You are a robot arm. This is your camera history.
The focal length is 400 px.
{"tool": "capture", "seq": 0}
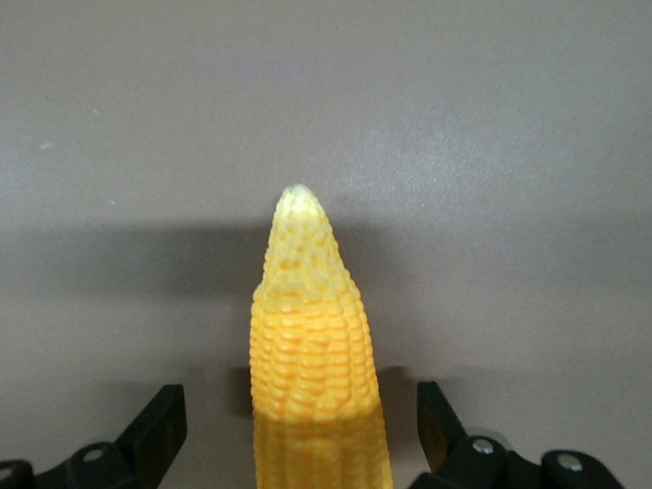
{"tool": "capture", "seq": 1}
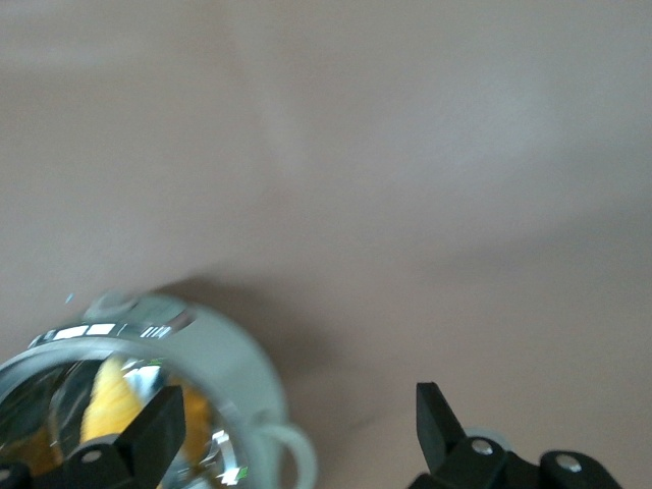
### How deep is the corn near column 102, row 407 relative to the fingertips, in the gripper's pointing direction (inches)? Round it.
about 5 inches

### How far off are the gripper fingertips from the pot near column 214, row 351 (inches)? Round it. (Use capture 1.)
about 7 inches

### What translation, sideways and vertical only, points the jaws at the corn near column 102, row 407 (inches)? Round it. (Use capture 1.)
6 inches to the left and 3 inches down

